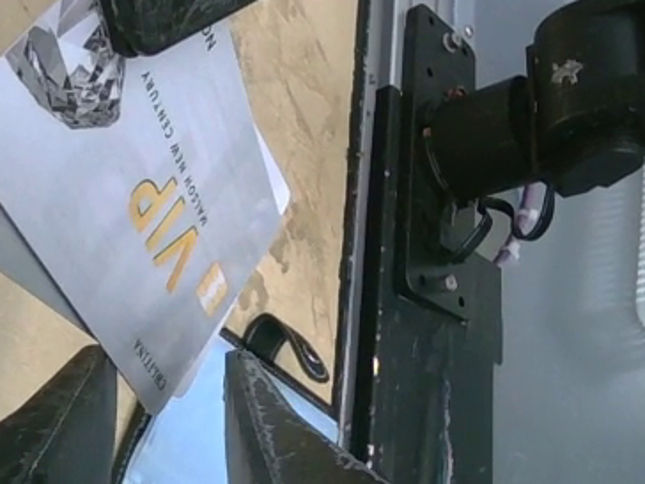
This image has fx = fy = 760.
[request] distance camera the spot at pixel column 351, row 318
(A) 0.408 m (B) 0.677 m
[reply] A
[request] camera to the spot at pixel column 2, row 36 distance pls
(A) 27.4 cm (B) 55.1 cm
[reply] A
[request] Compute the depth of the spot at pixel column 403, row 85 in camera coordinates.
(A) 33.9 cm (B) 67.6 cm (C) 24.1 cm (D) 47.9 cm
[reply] D
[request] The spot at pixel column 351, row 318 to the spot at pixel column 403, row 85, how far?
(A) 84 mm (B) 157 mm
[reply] B
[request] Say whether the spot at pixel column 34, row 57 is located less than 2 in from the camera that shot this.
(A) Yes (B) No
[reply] B
